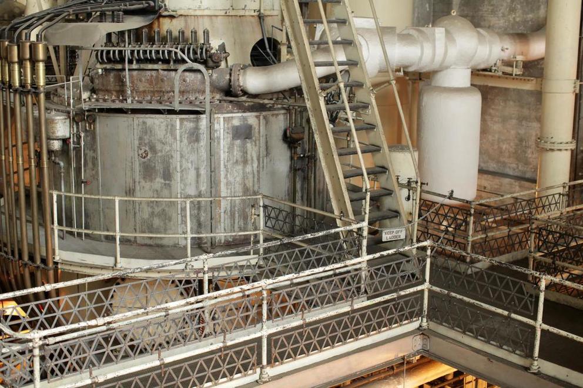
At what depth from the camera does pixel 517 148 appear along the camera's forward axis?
17.8 metres

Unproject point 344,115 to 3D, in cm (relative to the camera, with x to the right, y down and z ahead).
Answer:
(90, -132, 1444)

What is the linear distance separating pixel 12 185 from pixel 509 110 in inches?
404

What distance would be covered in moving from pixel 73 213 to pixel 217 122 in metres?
2.81

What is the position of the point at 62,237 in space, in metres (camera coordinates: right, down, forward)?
(-3.59, 0.68, 13.39)

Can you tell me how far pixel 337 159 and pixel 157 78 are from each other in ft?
10.6

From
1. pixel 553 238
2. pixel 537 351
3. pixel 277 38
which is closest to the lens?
pixel 537 351

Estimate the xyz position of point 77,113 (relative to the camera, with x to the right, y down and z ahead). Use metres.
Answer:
(-3.29, -1.24, 13.13)

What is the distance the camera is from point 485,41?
49.9ft

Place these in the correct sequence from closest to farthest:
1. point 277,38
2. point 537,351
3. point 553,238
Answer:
point 537,351, point 553,238, point 277,38

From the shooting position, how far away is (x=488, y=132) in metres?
18.3

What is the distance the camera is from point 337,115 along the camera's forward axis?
13.7 metres

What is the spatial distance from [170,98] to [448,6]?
8.17 m

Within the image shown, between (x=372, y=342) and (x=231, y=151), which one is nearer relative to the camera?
(x=372, y=342)

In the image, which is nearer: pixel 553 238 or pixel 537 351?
pixel 537 351

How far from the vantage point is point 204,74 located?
12484 millimetres

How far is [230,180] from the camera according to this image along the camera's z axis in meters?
13.3

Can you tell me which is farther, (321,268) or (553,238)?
(553,238)

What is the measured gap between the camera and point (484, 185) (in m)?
18.5

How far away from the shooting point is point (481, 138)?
18453 mm

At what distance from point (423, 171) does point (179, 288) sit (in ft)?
23.9

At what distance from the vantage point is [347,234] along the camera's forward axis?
39.1ft

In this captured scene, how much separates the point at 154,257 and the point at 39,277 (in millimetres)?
1684
